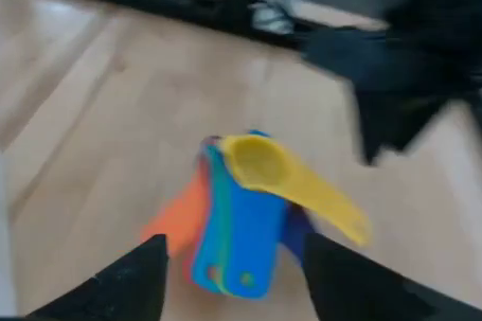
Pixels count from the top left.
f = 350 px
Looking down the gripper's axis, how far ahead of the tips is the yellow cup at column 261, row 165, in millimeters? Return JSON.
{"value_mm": 162}
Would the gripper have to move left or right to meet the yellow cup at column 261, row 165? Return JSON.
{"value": "right"}
